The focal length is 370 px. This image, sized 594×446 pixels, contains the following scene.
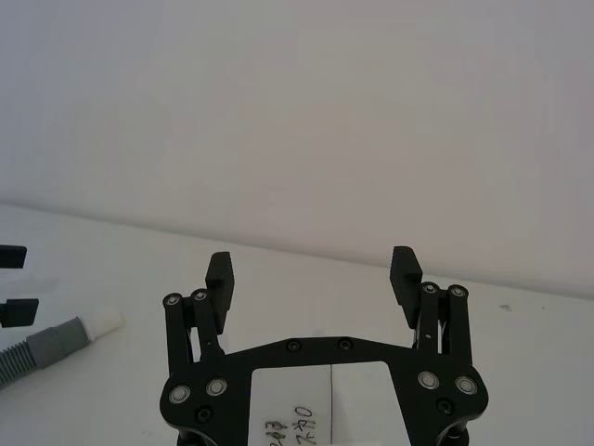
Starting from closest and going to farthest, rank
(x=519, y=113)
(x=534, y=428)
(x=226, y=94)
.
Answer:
(x=534, y=428), (x=519, y=113), (x=226, y=94)

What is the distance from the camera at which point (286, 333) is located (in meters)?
0.302

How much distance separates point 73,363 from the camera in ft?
0.881

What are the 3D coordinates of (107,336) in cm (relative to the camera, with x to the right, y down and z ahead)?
(-15.4, 9.1, 29.1)

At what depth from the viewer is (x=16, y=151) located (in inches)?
17.36

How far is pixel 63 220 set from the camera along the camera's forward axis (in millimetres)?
425

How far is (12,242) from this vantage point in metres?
0.383

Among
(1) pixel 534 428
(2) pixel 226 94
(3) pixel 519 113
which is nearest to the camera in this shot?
(1) pixel 534 428

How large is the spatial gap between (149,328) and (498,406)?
0.891 ft

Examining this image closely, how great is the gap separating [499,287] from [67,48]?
493 millimetres

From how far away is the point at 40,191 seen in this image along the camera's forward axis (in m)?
0.462

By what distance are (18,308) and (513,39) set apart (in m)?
0.408

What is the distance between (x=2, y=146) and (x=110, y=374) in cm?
35.3

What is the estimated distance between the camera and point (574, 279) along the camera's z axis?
354mm

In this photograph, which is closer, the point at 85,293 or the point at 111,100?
the point at 85,293

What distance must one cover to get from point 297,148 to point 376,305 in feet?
0.545

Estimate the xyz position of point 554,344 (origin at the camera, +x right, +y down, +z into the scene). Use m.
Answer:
(0.216, 0.102, 0.304)

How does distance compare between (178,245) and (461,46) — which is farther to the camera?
(178,245)

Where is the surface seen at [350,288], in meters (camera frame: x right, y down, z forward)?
(0.049, 0.063, 0.351)

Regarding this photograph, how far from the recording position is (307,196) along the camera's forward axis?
1.246ft

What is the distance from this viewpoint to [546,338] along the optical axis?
0.309 meters

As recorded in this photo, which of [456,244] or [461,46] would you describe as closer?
[461,46]

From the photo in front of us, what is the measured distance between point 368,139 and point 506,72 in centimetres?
11.9
